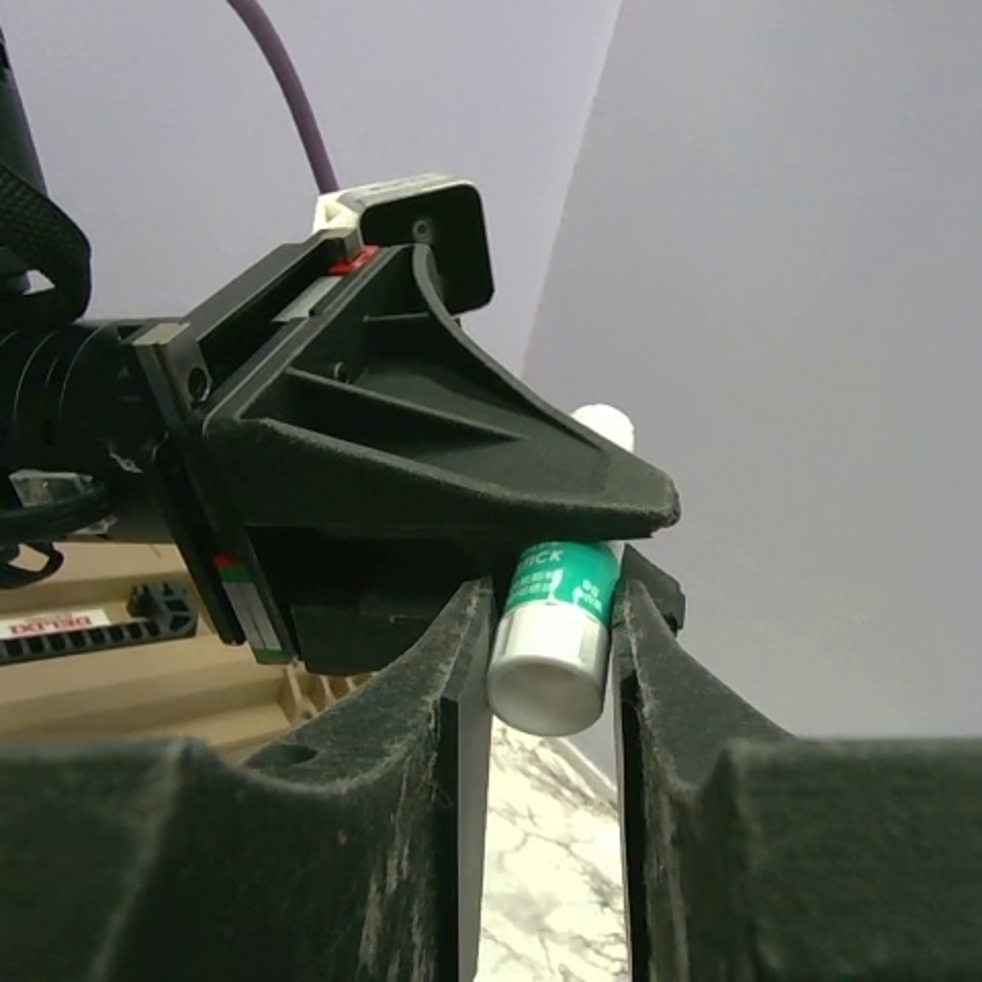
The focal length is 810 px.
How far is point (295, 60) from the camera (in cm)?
63.0
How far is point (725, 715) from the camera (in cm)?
8.5
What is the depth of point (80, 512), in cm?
17.9
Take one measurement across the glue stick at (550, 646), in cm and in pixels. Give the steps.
Actual span ~ 3.3 cm
Endpoints: (540, 735), (563, 542)
Span in the image = sqrt((563 - 540)**2 + (735 - 542)**2) = 194 px
